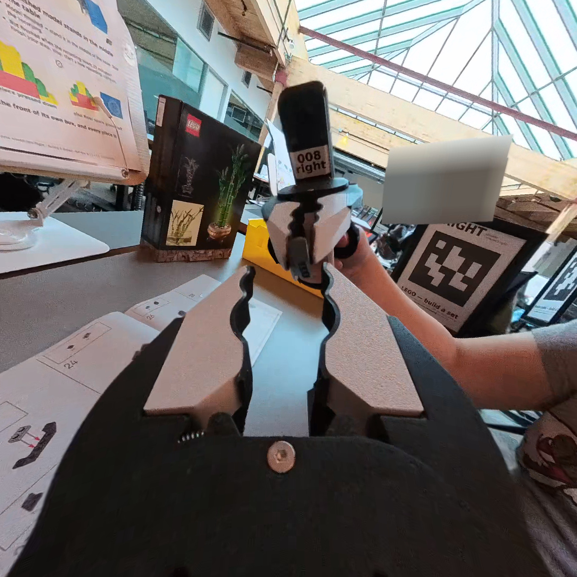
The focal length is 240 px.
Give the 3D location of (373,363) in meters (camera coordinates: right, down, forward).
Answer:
(0.026, 0.023, 0.075)

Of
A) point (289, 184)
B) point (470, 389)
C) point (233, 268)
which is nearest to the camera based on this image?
point (470, 389)

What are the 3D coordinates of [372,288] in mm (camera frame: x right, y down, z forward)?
(109, 0, 314)

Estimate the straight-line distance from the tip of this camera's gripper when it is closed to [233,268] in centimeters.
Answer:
43.0

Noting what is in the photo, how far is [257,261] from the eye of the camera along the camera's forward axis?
63.2cm

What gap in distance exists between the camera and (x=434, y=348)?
34.3 centimetres

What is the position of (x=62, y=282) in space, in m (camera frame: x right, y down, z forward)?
(-0.292, -0.008, 0.314)

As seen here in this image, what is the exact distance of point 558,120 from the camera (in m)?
4.978

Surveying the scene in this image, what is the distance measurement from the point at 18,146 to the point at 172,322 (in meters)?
0.328

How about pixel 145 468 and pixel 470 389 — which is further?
pixel 470 389

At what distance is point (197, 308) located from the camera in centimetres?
9.8

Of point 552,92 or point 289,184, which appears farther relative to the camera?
point 552,92

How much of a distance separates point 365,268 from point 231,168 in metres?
0.347

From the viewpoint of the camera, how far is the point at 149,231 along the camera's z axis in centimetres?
44.7

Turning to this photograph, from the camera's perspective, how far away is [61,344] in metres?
0.235

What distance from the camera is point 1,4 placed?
0.233 m

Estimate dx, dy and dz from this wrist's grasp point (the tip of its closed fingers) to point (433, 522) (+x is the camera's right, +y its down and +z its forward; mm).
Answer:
(26, 55, -111)

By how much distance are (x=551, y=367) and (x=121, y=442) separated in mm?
444

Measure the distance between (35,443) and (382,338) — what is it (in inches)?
9.59

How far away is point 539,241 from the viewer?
517mm

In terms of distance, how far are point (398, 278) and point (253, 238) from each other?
446 mm

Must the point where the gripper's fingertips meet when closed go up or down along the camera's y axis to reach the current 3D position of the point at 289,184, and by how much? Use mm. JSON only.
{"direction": "up", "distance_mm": 640}

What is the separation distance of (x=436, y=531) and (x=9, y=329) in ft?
1.146

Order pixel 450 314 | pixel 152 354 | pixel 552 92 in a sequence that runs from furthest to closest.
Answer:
pixel 552 92 → pixel 450 314 → pixel 152 354

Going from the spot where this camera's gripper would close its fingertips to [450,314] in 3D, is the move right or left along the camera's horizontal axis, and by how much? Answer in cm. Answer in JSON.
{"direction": "right", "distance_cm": 43.7}

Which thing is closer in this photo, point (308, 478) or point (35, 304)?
point (308, 478)

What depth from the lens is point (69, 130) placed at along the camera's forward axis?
0.975 ft
